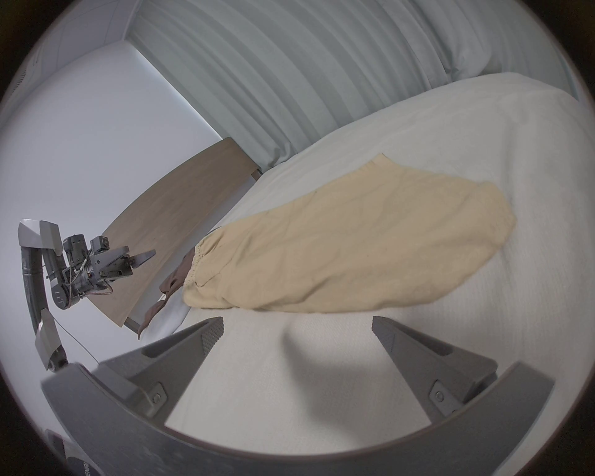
Q: Identify the one closer to the camera: point x=239, y=175 or point x=307, y=161.
A: point x=307, y=161
Q: Is it the case that point x=302, y=98 is closer to the camera than point x=199, y=166?
A: yes
Q: How far apart, point to point, are point x=307, y=161 and point x=162, y=224?
A: 880 mm
Q: what is distance of point x=289, y=112 to the camera
A: 943 mm
